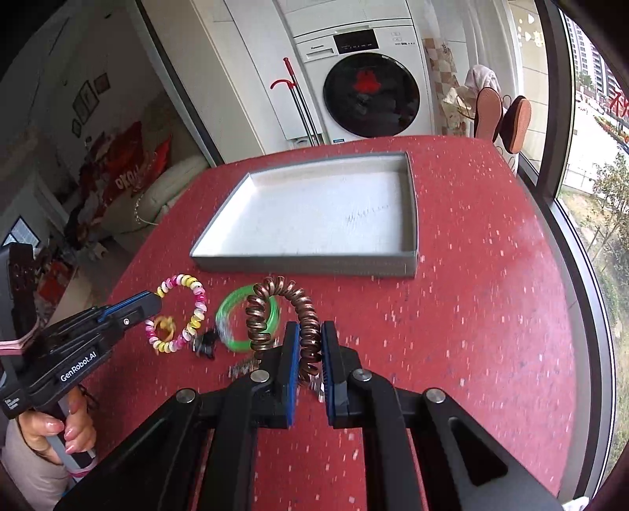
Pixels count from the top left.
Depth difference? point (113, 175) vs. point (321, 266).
The range offset of point (113, 175) beyond point (321, 266) is 128.5 centimeters.

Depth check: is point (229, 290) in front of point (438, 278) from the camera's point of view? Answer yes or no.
No.

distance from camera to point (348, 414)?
The distance between the camera and point (348, 414) comes out to 6.2 centimeters.

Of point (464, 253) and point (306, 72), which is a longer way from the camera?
Of point (464, 253) and point (306, 72), the one farther from the camera is point (306, 72).

